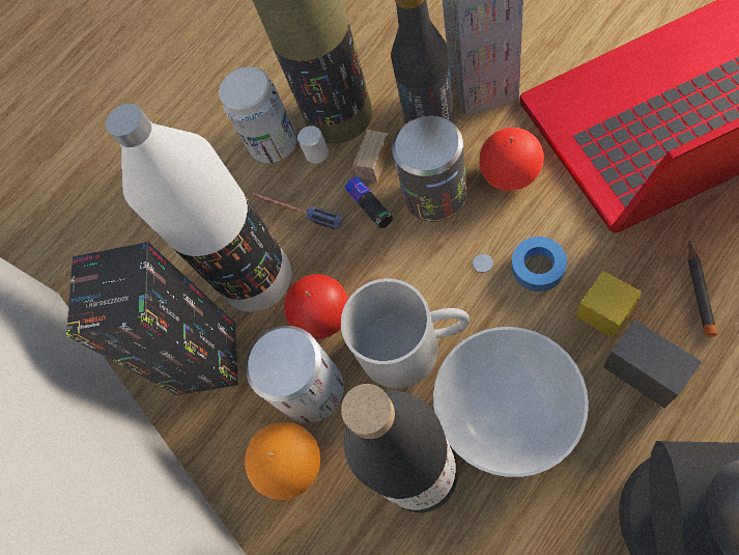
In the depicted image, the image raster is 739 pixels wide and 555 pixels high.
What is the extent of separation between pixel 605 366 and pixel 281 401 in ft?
1.063

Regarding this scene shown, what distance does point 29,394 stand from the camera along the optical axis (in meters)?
0.511

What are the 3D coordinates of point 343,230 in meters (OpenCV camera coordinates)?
(-0.031, -0.056, 0.793)

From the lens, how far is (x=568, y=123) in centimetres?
78.3

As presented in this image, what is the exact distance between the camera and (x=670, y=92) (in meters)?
0.774

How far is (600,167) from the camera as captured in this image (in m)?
0.752

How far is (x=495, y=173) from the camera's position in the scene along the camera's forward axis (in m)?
0.733

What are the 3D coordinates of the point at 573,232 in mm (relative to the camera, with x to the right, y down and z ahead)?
(226, -49, 741)

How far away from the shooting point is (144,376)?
67.2cm

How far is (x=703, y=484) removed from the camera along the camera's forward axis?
457 mm

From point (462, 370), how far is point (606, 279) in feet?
0.559

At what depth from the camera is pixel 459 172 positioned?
2.316ft

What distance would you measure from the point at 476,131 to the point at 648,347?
33.5cm

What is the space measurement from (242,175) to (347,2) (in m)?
0.302

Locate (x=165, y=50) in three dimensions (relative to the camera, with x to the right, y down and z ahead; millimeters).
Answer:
(-298, -331, 963)

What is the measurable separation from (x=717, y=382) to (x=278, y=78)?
645 mm

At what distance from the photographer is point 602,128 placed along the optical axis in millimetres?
772

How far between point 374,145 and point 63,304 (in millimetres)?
426
